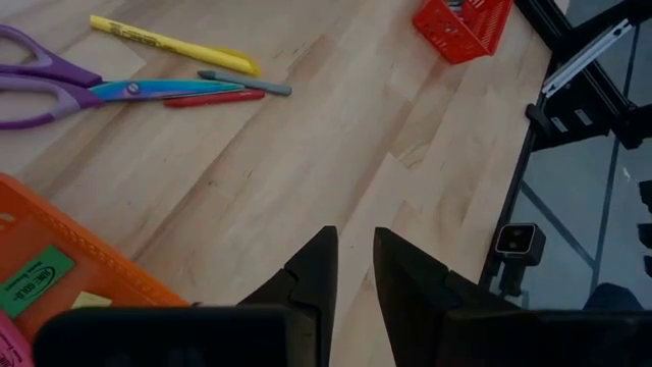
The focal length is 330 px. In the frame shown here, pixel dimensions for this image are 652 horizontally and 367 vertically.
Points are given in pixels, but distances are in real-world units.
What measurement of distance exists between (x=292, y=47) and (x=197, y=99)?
0.12 m

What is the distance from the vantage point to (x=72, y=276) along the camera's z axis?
0.737ft

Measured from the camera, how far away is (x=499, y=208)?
1.509 ft

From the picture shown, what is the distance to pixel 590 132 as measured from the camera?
687mm

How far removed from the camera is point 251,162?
0.30 metres

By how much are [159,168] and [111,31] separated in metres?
0.12

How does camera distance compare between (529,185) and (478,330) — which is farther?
(529,185)

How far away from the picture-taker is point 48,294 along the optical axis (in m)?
0.22

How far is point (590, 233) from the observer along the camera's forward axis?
2.19 m

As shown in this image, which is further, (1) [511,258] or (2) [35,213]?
(1) [511,258]

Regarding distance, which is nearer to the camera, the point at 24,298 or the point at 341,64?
the point at 24,298

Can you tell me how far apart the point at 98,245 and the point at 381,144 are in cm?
28.5

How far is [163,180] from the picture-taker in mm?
265

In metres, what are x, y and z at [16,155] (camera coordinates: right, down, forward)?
(-0.214, -0.021, 0.224)

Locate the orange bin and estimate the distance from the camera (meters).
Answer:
(61,275), 0.218 meters

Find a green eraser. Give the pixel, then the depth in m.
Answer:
(37,280), 0.210 m

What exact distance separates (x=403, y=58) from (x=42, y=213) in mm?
397

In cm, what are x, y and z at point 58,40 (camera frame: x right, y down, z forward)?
(-20.5, -11.1, 24.8)

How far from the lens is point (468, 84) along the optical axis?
18.81 inches
